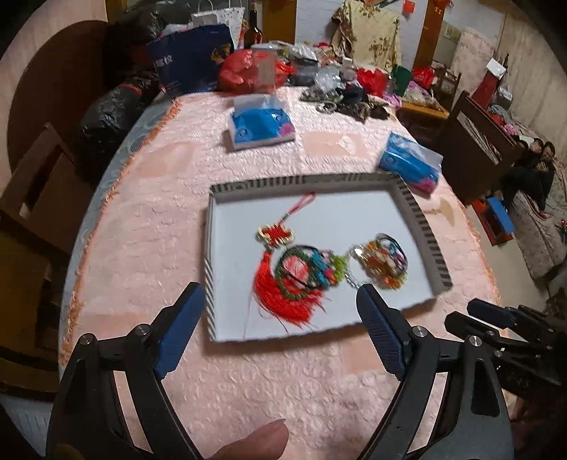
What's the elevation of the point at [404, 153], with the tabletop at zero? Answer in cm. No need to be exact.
5 centimeters
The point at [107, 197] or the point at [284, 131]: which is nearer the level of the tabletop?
the point at [107, 197]
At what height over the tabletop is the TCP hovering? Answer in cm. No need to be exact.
14 centimeters
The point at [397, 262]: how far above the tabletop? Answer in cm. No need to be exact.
2 centimeters
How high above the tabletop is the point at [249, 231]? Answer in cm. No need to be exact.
0 centimeters
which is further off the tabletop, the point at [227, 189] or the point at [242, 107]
the point at [242, 107]
